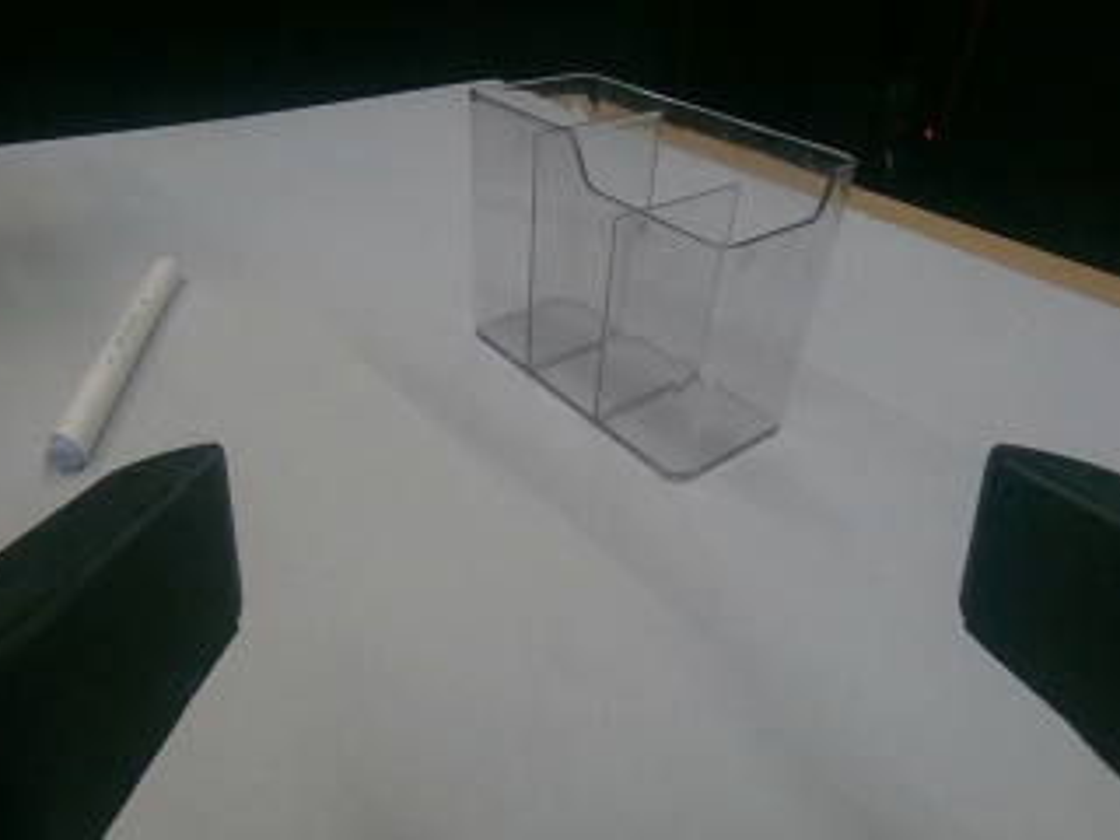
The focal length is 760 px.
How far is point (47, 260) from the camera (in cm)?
37.9
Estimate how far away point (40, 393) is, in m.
0.28
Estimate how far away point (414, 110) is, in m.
0.64
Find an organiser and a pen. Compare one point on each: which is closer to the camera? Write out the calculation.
Organiser: pixel (659, 264), depth: about 22.3 cm
Pen: pixel (113, 362), depth: about 28.8 cm
Depths: 22.3 < 28.8
Answer: organiser
